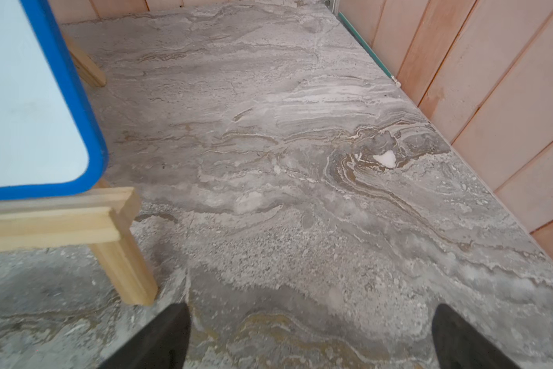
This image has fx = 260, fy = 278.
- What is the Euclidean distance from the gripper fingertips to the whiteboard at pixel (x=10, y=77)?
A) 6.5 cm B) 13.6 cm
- B
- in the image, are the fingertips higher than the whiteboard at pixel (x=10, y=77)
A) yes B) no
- B
